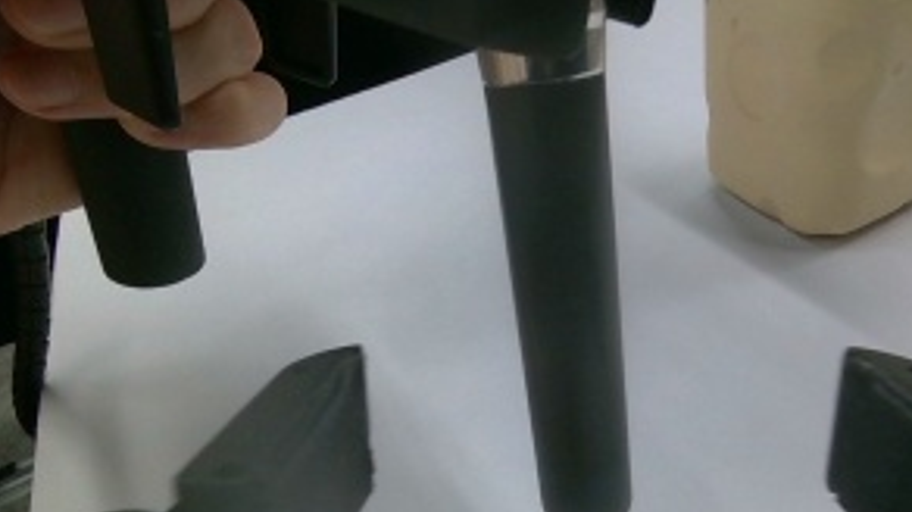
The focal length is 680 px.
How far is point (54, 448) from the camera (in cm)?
26.4
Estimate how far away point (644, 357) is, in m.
0.24
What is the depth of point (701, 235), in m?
0.29
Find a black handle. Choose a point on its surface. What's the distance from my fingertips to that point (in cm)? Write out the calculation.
Where the fingertips would meet: pixel (593, 385), depth: about 11.2 cm
Black handle: pixel (548, 117), depth: about 8.6 cm
Ahead = object depth - fingertip depth = 8.6 - 11.2 = -2.6 cm
Right of the fingertips: about -0.8 cm
Down from the fingertips: about -3.5 cm
Straight-line distance = sqrt(ahead^2 + right^2 + down^2) = sqrt((-2.6)^2 + (-0.8)^2 + (-3.5)^2) = 4.4 cm
